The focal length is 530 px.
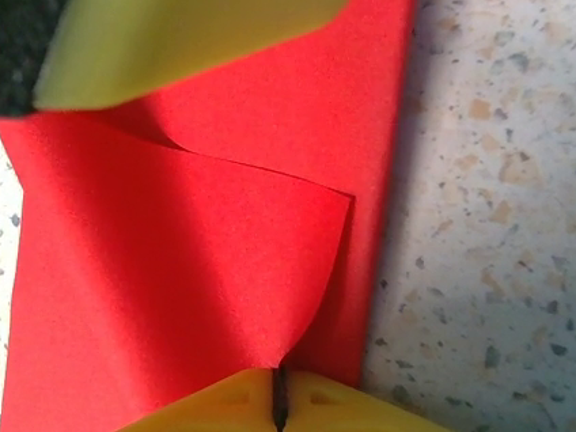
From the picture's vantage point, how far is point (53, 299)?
0.126 meters

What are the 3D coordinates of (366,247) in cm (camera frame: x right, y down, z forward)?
(1.2, 0.5, 8.3)

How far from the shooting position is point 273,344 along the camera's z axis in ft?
0.304

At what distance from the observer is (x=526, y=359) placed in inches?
2.96

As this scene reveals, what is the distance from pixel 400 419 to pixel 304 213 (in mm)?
34

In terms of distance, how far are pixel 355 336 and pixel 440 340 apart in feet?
0.044

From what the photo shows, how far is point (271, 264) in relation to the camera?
91mm

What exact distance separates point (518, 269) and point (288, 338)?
0.038 metres

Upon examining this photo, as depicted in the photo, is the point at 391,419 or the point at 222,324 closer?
the point at 391,419

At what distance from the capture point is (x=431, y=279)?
0.266ft

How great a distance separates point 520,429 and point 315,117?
0.055m

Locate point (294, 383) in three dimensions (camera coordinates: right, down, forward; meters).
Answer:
(0.001, 0.026, 0.084)

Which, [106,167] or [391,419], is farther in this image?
[106,167]

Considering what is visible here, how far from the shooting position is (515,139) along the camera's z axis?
0.073 metres

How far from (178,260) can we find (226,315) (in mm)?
15

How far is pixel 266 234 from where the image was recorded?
0.300 feet

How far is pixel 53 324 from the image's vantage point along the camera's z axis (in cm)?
12.7

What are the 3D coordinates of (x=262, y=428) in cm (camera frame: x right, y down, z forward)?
(-0.3, 2.8, 7.0)

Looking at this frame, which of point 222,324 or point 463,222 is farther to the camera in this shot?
point 222,324

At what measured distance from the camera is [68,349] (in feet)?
0.408

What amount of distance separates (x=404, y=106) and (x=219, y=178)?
3.5cm
